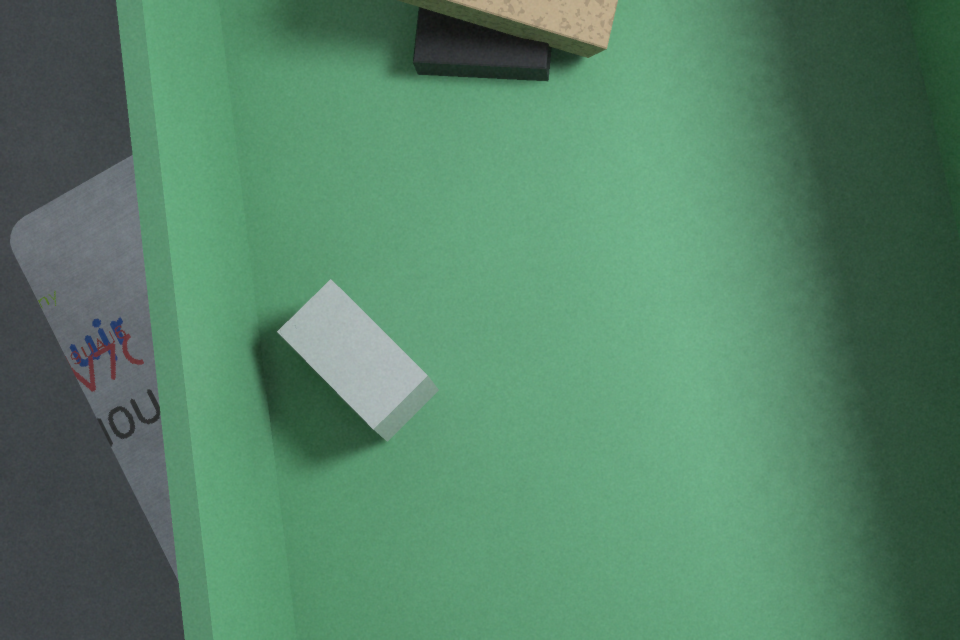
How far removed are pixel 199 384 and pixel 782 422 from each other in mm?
305

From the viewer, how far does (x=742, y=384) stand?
877mm

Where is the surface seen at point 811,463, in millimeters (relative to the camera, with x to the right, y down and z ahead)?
(171, 74, 865)

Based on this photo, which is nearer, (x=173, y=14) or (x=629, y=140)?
(x=173, y=14)

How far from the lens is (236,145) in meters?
0.937

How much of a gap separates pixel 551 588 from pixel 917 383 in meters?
0.216

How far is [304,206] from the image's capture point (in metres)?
0.925

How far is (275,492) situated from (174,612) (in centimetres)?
8.3

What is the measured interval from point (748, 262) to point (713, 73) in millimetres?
108

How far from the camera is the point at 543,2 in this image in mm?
882

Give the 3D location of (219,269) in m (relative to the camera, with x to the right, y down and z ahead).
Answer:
(-0.131, -0.025, 0.842)

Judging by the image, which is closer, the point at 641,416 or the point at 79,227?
the point at 641,416

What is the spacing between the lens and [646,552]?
34.02 inches

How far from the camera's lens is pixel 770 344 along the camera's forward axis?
2.888 feet

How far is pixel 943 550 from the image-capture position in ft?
2.783

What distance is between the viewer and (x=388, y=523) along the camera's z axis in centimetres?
88.2

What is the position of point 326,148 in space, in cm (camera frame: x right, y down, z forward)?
(-8.5, -9.5, 93.0)

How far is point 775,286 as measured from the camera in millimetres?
886

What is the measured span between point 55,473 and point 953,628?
477mm

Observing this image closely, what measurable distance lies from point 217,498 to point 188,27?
0.844 feet
